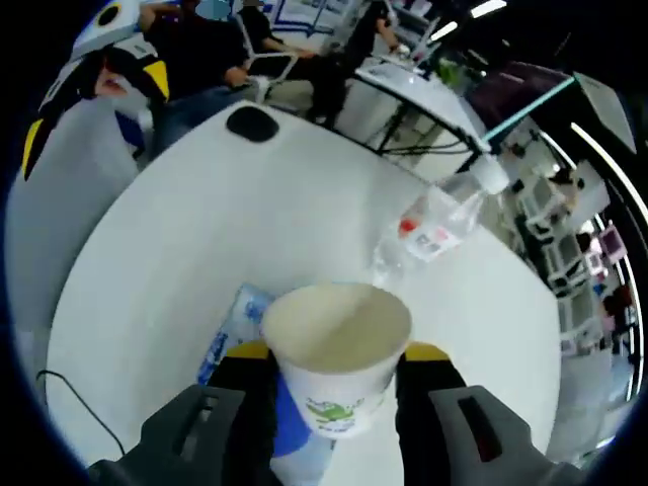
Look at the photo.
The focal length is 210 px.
Q1. How far back from the lens is the white paper cup at pixel x=337, y=339 (inches)? A rough figure will do. Tell me briefly.
A1. 3 in.

Q2. Check: the spot at x=269, y=259 nearer than 4.2 in to camera? (yes/no)
A2. No.

Q3. Depth reading at the spot at x=280, y=324 (inches)? A rough figure will do. Tell me briefly.
A3. Approximately 4 in.

Q4. How far back from the lens is the spot at x=272, y=268 (inches)? A rough figure will do. Tell me briefly.
A4. It's 9 in away.

